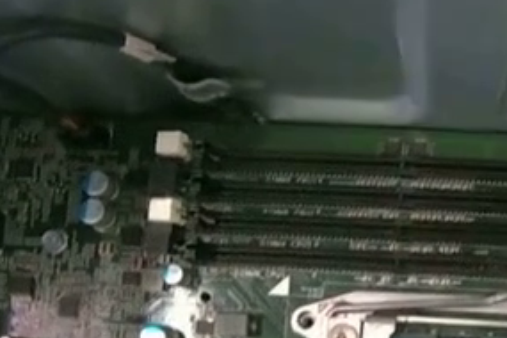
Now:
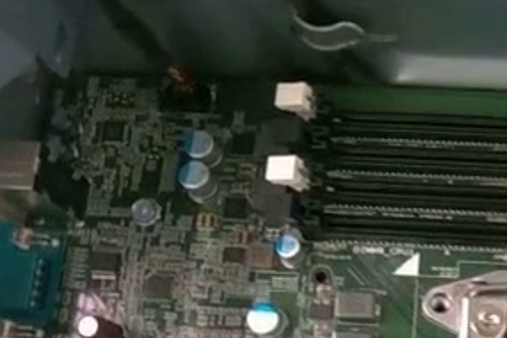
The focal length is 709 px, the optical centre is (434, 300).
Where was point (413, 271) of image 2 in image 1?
[284, 291]
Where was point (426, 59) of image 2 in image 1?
[295, 100]
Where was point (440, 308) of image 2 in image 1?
[306, 324]
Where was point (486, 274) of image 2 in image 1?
[346, 295]
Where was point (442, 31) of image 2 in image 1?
[300, 82]
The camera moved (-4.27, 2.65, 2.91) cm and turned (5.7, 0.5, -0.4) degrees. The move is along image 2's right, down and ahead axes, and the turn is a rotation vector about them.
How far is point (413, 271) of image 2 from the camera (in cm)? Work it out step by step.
In image 1: (284, 291)
Lens distortion: small
Corrected for the turn = (284, 291) rotated by (-5.7, -0.5, 0.4) degrees = (277, 361)
Disparity in x = 277 - 413 = -136 px
Pixels from centre = 277 - 434 = -157 px
Depth = (focal length * move right - pixels from centre * move ahead) / disparity = (709 * (-4.27) - (-157) * 2.91) / (-136) = (-3027.43 - (-456.87)) / (-136) = -2570.56 / (-136) = 18.9 cm
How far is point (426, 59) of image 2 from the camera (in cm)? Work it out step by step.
In image 1: (295, 100)
Lens distortion: small
Corrected for the turn = (295, 100) rotated by (-5.7, -0.5, 0.4) degrees = (293, 173)
Disparity in x = 293 - 426 = -133 px
Pixels from centre = 293 - 434 = -141 px
Depth = (focal length * move right - pixels from centre * move ahead) / disparity = (709 * (-4.27) - (-141) * 2.91) / (-133) = (-3027.43 - (-410.31)) / (-133) = -2617.12 / (-133) = 19.7 cm
